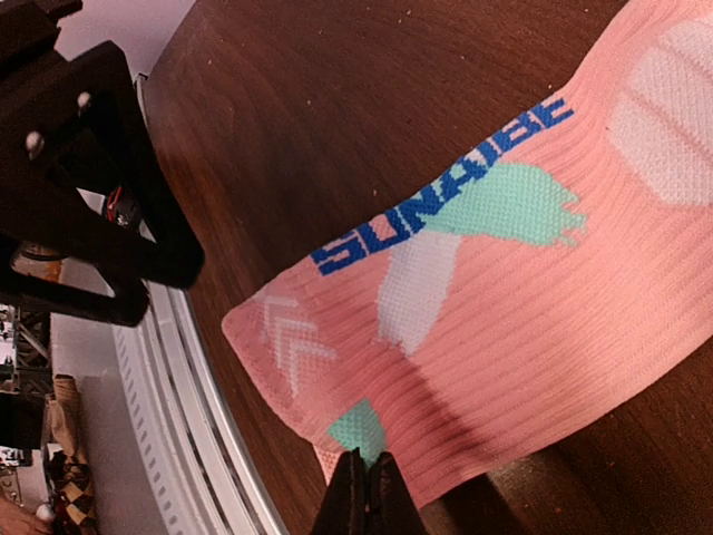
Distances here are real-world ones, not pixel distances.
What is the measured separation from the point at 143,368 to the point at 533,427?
0.845 feet

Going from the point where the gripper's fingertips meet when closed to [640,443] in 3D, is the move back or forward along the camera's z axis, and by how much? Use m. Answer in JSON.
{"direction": "back", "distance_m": 0.021}

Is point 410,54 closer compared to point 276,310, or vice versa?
point 276,310

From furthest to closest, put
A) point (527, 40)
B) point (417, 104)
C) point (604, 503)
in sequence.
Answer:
point (417, 104) → point (527, 40) → point (604, 503)

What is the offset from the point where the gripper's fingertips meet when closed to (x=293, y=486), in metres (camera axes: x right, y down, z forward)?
(-0.030, 0.038, 0.047)

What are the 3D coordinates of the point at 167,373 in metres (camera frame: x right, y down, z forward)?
(-0.126, 0.070, 0.216)

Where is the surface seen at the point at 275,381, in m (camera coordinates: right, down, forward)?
(-0.023, 0.031, 0.095)

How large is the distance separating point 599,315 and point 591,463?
41 mm

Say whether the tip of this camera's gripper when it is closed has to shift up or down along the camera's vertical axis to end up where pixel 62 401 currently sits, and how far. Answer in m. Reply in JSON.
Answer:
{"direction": "down", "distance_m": 0.110}

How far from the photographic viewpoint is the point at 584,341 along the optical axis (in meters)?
0.08

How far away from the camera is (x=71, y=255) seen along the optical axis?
0.08m

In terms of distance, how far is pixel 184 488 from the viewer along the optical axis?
186 millimetres

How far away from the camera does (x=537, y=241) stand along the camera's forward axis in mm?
89

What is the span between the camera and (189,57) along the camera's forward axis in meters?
0.31

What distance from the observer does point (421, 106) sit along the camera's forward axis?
131 millimetres

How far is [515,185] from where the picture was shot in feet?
0.31

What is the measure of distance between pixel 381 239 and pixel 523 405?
0.199 feet

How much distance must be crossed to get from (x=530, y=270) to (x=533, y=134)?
0.04 meters

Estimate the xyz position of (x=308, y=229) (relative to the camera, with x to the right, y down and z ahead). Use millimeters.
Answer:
(-22, -15, 156)

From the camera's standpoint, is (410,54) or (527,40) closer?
(527,40)

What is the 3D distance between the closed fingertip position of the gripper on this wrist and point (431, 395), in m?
0.03

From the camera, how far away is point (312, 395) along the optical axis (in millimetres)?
90

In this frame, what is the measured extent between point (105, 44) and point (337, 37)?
0.12m

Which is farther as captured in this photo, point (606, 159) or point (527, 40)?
point (527, 40)

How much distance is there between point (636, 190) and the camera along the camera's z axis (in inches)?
2.94

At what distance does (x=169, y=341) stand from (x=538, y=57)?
0.809 feet

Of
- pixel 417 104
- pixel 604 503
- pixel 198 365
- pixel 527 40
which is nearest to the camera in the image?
pixel 604 503
